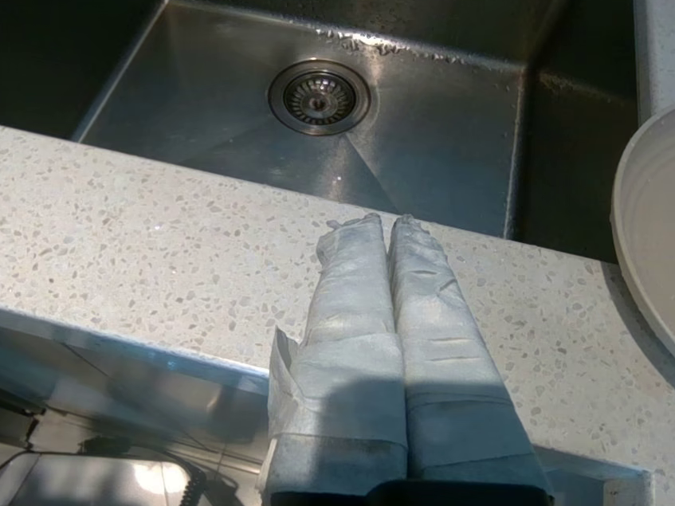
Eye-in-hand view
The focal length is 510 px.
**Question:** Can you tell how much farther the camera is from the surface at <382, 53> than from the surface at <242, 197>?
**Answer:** The range offset of the surface at <382, 53> beyond the surface at <242, 197> is 37.4 cm.

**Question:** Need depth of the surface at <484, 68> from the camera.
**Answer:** From the viewpoint of this photo, the surface at <484, 68> is 62.8 cm away.

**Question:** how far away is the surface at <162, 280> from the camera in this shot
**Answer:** The surface at <162, 280> appears at a camera distance of 24.4 cm.

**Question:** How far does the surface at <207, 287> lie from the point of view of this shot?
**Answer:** The z-distance from the camera to the surface at <207, 287> is 24.3 cm.

